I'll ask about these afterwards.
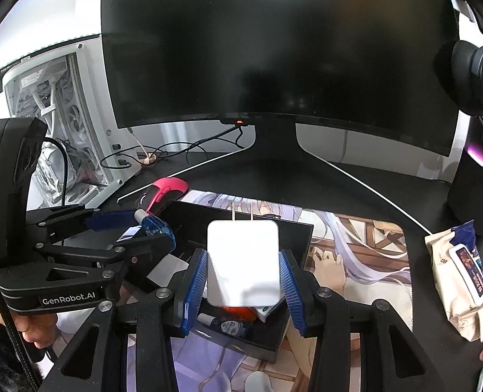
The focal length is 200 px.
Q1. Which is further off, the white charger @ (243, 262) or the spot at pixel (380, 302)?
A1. The white charger @ (243, 262)

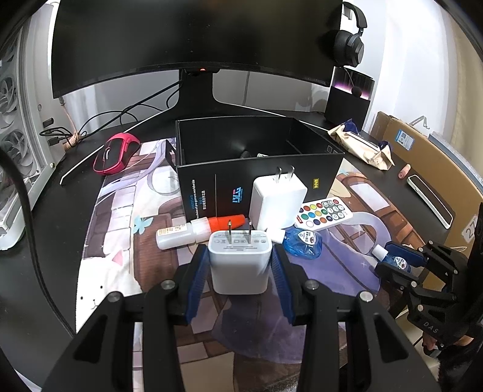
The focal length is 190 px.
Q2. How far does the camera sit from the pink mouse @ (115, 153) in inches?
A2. About 9.3 inches

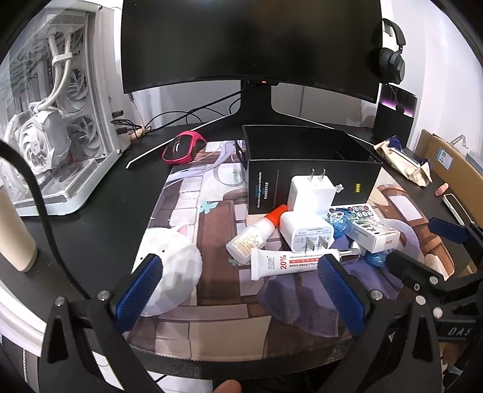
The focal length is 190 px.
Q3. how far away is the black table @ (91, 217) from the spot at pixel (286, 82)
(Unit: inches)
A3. About 17.3 inches

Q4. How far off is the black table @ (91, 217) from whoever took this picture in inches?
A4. About 8.7 inches

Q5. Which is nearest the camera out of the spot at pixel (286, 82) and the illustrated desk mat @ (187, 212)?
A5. The illustrated desk mat @ (187, 212)

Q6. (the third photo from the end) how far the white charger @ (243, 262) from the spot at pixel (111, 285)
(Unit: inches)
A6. About 3.1 inches

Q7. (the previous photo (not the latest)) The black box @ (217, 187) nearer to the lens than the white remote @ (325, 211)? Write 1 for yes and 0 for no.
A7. 1

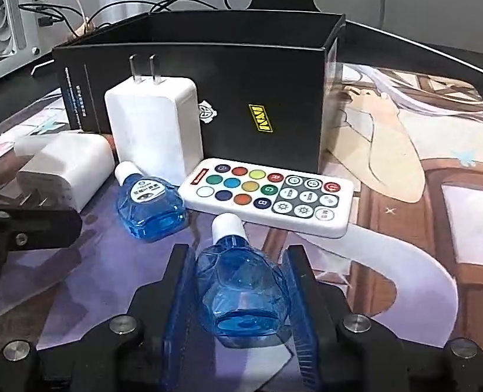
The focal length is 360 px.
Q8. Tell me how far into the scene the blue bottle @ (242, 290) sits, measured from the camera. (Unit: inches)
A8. About 4.3 inches

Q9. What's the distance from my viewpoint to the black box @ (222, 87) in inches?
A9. About 7.0 inches

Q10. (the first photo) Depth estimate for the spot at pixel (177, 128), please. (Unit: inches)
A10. About 24.0 inches

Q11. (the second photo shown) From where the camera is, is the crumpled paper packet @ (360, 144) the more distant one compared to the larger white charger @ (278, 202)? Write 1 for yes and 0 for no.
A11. 1

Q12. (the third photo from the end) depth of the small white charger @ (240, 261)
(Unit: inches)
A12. About 4.4 inches

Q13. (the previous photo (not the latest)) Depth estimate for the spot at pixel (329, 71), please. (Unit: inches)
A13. About 11.7 inches

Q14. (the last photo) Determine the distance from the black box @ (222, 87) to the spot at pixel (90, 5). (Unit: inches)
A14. About 26.3 inches

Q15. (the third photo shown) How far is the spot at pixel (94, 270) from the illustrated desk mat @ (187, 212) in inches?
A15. About 5.6 inches

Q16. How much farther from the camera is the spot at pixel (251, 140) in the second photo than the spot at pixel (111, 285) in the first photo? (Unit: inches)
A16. 7.4 inches

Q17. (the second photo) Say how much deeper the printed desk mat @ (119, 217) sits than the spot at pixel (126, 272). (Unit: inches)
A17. About 1.9 inches

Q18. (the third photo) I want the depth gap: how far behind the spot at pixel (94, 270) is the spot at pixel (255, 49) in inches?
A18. About 4.6 inches

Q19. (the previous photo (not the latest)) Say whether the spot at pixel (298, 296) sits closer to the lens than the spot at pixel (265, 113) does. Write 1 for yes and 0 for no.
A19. 1

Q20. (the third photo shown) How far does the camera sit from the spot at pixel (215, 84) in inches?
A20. About 18.9 inches

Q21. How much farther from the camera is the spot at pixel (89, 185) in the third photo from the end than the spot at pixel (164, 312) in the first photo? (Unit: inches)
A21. 6.1 inches

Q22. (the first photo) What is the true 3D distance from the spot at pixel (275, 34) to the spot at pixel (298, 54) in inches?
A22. About 1.5 inches

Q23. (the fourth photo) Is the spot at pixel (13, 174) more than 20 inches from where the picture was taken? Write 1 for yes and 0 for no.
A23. 0

